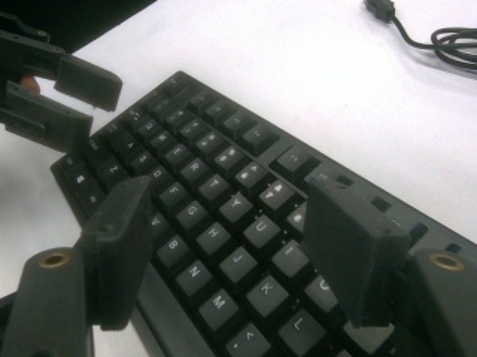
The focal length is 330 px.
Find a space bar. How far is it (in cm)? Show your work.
Pixel: (176, 333)
Endpoints: (152, 330), (182, 309)
Span in the image = sqrt((182 - 152)**2 + (330 - 309)**2) = 37 px
Actual span ~ 1.6 cm
Distance = focal length * actual span / span in the image = 330 * 1.6 / 37 = 14.3 cm
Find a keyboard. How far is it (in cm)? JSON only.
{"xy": [237, 299], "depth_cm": 14.2}
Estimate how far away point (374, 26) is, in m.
0.26
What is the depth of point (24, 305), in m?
0.05
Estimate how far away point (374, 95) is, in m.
0.21
